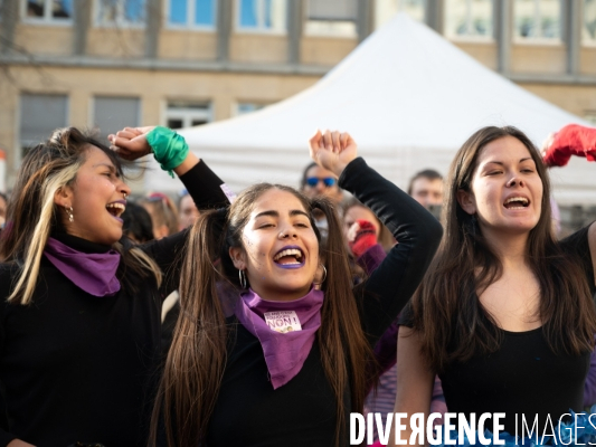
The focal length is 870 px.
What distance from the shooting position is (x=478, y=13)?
1933 centimetres

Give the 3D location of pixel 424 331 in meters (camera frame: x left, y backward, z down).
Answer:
(-0.38, -2.59, 0.32)

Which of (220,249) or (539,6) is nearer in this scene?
(220,249)

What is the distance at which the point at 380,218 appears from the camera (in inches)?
105

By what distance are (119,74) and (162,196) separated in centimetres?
1398

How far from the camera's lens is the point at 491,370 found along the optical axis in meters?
2.43

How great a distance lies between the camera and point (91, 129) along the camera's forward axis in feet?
10.6

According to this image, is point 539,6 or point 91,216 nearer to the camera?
point 91,216

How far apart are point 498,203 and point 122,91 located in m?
16.9

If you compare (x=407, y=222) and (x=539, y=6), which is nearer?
(x=407, y=222)

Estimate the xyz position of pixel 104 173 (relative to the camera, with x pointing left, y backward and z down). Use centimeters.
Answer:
(66, -295, -17)

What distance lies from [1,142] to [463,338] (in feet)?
57.5

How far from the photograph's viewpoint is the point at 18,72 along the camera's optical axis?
61.4ft

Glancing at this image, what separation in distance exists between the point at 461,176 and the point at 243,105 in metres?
16.4

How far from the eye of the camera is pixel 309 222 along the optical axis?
2.64 meters

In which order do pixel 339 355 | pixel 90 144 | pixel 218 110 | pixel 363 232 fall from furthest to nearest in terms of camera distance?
pixel 218 110 → pixel 363 232 → pixel 90 144 → pixel 339 355

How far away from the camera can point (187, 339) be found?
256cm

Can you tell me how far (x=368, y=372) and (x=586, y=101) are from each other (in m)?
17.7

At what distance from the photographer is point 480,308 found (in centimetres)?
254

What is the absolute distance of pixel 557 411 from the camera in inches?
95.3

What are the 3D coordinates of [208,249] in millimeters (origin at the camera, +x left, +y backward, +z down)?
(286, -2770, 84)

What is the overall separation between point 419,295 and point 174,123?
16799 millimetres

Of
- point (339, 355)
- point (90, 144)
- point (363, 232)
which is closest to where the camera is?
point (339, 355)
